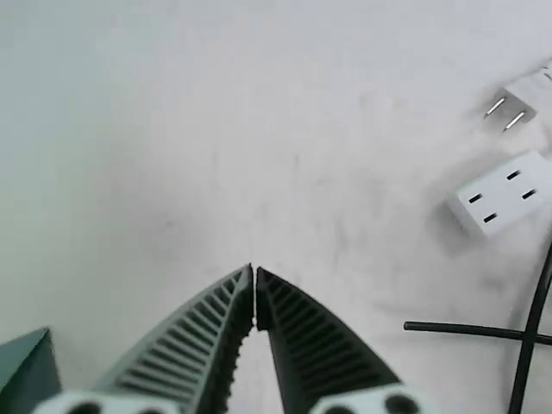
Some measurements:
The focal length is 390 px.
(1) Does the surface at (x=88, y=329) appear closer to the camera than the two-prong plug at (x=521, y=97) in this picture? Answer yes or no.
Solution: no
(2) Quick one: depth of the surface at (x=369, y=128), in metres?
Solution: Its depth is about 0.211 metres.
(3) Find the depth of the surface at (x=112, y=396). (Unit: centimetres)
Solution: Maybe 7.4 centimetres.
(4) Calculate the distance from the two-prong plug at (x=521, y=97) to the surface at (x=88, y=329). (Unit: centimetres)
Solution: Around 26.8 centimetres, point to point.
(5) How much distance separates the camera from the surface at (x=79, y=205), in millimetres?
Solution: Maybe 239 millimetres.
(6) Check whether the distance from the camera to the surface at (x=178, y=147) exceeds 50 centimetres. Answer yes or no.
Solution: no
